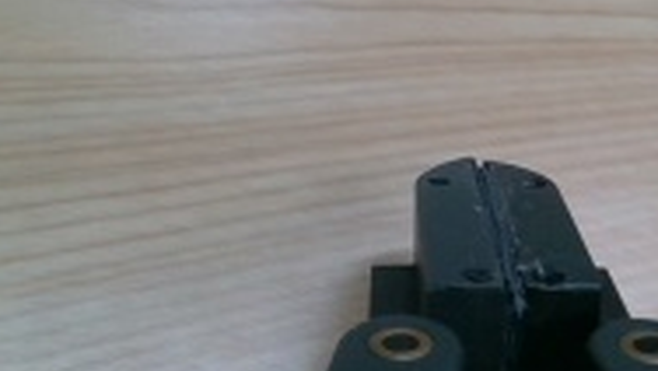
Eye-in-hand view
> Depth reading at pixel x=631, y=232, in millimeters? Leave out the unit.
123
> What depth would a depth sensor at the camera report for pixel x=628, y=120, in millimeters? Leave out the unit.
136
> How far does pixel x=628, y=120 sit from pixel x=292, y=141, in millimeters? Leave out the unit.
63
